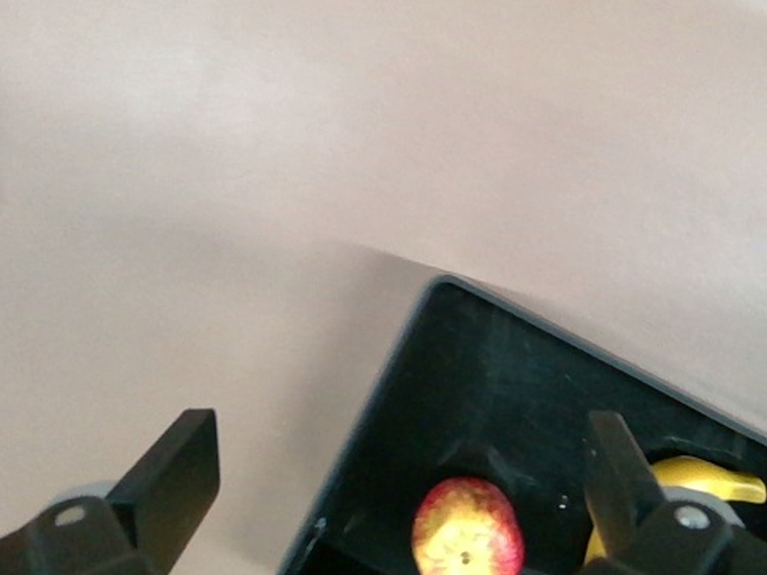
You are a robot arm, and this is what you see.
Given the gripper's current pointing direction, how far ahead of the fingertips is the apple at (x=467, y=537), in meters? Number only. 0.210
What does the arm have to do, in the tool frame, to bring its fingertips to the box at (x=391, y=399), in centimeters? 2.6 to the left, then 10.2 down, then 28.4 forward
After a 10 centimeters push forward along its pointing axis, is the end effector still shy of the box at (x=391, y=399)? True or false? True
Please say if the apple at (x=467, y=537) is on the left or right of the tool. right
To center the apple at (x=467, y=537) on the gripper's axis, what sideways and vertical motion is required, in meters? 0.026 to the right, then 0.161 down
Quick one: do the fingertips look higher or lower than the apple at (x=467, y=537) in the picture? Higher
